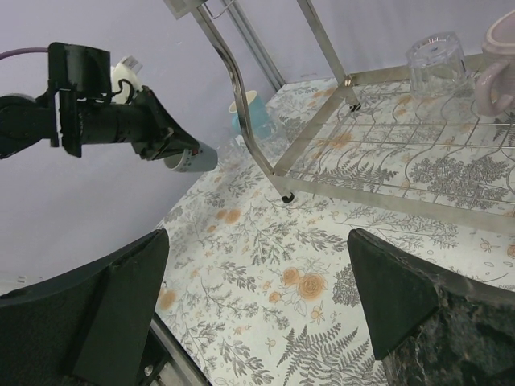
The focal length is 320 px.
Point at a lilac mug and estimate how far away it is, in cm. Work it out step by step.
Location: (496, 82)
Opposite edges: (494, 23), (494, 116)
Span in the image = 116 - 23 = 93 px
Physical span ≈ 11.0 cm
Depth = focal length × physical span / span in the image = 320 × 11.0 / 93 = 37.8 cm
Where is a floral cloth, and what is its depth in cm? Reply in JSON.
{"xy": [260, 301], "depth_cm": 46.5}
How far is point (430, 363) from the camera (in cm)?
7.9
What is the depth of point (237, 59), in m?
0.93
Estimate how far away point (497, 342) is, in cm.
5.7
